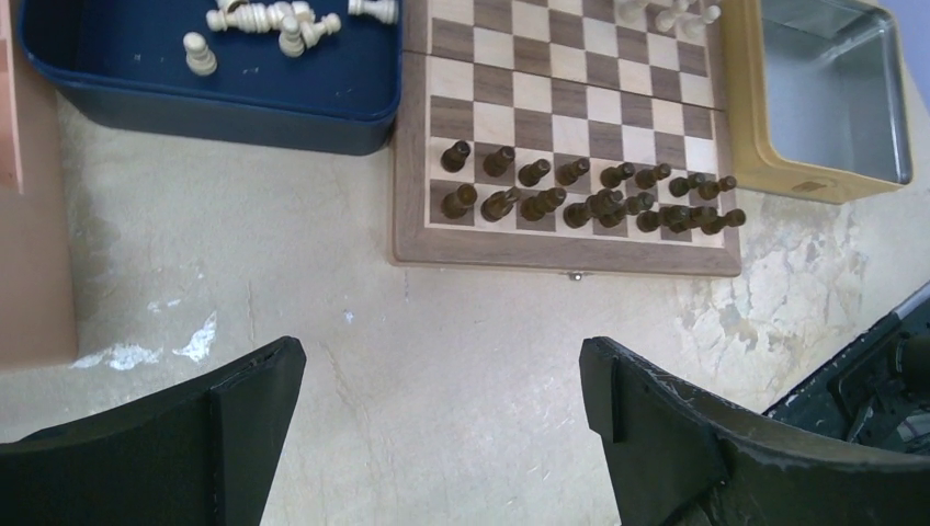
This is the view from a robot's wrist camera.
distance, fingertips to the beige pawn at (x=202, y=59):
259 millimeters
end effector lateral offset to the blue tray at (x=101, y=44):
214 millimeters left
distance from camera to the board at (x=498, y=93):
336 millimeters
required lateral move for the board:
right
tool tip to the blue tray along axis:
206 millimeters
